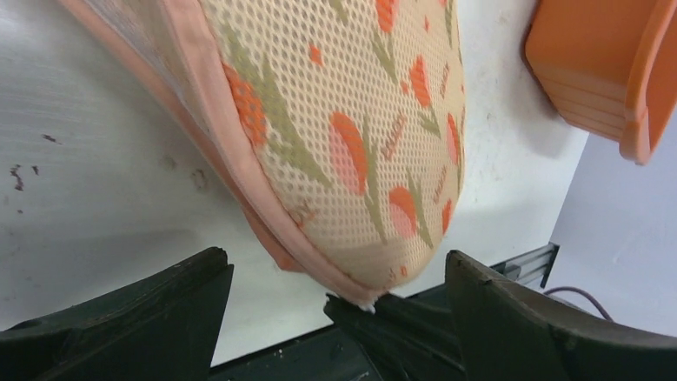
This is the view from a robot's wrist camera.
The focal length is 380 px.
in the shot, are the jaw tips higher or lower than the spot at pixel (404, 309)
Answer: higher
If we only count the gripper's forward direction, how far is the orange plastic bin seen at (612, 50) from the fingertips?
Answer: approximately 19.5 cm
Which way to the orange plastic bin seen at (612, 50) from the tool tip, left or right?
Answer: right
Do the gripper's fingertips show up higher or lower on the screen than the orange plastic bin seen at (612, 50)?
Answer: lower
